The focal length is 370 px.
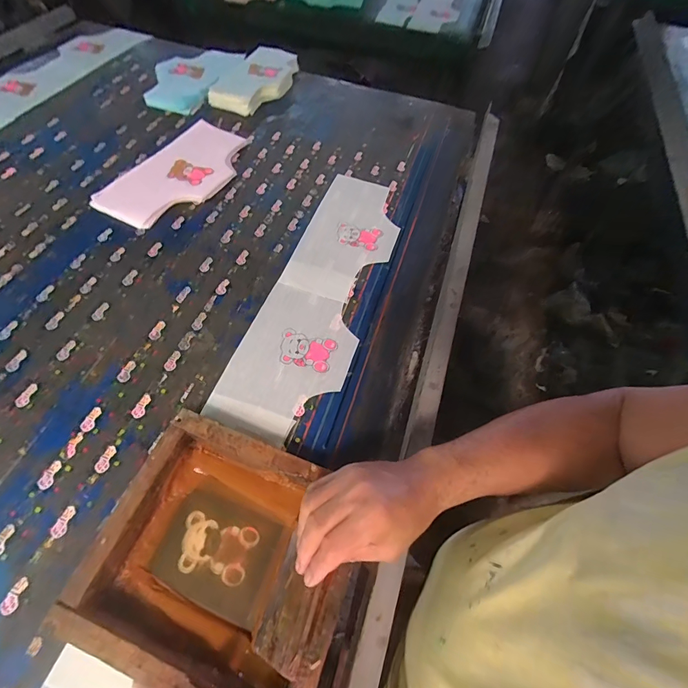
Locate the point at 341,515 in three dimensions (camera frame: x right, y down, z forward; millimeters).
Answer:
(-2, 153, 333)

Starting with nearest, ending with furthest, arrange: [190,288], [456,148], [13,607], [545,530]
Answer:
1. [545,530]
2. [13,607]
3. [190,288]
4. [456,148]

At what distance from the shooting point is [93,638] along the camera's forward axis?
0.35 m

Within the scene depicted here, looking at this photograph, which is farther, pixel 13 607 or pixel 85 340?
pixel 85 340

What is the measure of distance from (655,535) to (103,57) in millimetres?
1565

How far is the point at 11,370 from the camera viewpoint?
0.53 m

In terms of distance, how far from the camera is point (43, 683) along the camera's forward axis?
1.195ft

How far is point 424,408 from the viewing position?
53.2cm

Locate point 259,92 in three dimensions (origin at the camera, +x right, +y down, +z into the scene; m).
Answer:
(-0.222, -0.663, 0.987)

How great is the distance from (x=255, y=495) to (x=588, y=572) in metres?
0.34

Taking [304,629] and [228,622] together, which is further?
[228,622]

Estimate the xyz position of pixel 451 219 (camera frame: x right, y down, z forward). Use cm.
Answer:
(24.8, -28.9, 86.4)

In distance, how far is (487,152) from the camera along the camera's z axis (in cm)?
90.5

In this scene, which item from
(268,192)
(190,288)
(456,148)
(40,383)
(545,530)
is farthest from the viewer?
(456,148)

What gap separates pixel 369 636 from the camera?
1.377ft

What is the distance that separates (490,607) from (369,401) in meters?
0.30

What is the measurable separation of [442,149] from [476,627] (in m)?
0.90

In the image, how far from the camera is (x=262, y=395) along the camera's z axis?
0.54 m

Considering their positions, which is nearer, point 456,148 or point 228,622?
point 228,622

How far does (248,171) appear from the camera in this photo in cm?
81.7

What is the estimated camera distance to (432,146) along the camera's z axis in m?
0.87

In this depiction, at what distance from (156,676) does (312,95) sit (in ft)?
3.79

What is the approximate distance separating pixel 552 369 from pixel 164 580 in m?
1.71
